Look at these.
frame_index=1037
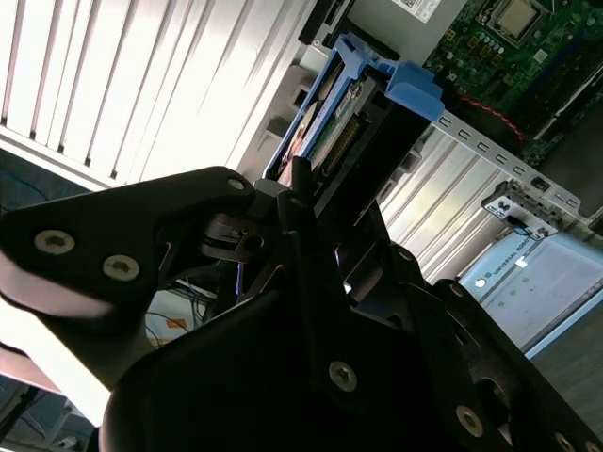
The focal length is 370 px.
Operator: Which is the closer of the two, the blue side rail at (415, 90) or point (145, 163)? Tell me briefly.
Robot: The blue side rail at (415, 90), by the look of it.
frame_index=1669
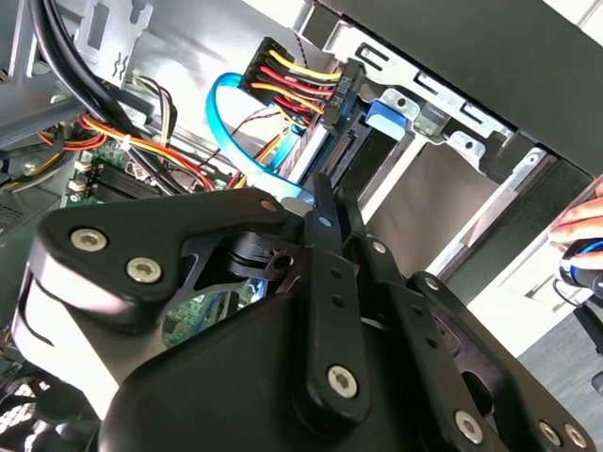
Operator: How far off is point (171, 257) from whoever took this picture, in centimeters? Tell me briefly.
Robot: Around 7.7 cm.
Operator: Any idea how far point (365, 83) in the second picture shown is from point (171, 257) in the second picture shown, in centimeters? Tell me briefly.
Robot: My estimate is 10.9 cm.
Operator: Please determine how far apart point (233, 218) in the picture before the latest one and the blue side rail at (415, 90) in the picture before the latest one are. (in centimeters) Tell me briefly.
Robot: Looks like 6.9 cm.
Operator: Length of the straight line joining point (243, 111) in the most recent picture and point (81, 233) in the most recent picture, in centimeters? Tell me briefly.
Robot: My estimate is 25.7 cm.
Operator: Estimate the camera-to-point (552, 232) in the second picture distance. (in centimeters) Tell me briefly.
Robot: Estimated at 35.8 cm.
